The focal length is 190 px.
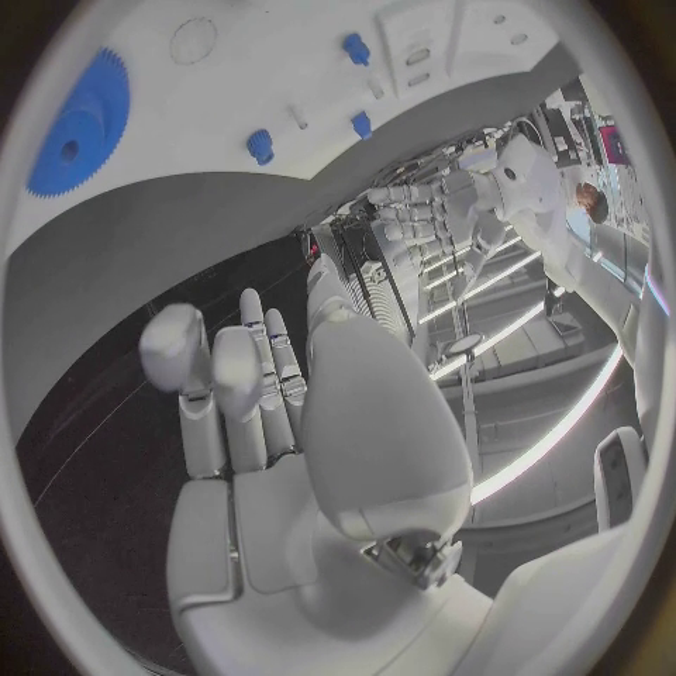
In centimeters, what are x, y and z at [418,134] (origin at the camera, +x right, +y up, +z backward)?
(17.7, 33.1, -27.8)

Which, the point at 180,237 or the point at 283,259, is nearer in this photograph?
the point at 180,237

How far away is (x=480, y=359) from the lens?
3164 millimetres

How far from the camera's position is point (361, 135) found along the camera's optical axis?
175 millimetres

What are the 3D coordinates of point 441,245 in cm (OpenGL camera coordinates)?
(16.0, 10.7, -23.9)

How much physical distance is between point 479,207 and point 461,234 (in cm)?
4.3

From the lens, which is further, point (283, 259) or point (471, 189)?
point (283, 259)

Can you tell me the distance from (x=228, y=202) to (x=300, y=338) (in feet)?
2.427

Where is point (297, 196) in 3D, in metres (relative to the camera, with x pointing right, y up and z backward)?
(-0.066, 0.220, -0.329)

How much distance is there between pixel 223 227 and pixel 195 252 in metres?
0.060

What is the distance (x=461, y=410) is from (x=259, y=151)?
143.62 inches

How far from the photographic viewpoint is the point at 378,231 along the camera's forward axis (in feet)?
1.897

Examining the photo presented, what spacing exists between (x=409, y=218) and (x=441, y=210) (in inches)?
1.91

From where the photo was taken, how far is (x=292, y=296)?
89.7 centimetres

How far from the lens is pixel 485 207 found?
188mm

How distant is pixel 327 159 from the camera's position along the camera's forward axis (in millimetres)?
242

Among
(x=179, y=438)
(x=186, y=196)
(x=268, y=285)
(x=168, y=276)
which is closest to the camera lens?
(x=186, y=196)

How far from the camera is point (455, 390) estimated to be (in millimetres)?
3016

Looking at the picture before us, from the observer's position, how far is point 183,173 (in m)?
0.108

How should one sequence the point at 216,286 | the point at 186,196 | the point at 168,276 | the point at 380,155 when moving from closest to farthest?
the point at 186,196, the point at 168,276, the point at 380,155, the point at 216,286

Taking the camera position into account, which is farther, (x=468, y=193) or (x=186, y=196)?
(x=468, y=193)

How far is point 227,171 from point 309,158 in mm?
118

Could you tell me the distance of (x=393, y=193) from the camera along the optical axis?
0.218m
